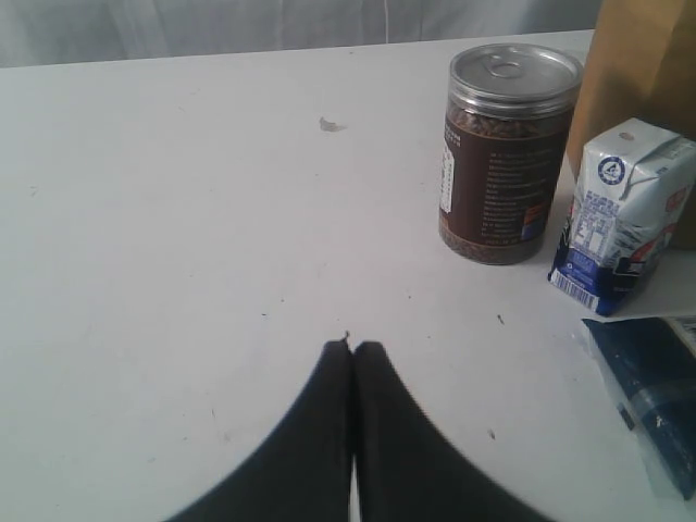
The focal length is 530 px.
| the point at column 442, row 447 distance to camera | 77mm |
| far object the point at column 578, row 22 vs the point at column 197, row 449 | the point at column 578, row 22 |
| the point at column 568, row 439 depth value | 258mm |
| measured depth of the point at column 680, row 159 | 261mm |
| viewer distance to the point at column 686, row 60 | 272mm |
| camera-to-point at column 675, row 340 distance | 275mm |
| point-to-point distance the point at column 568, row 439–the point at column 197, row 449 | 179mm |
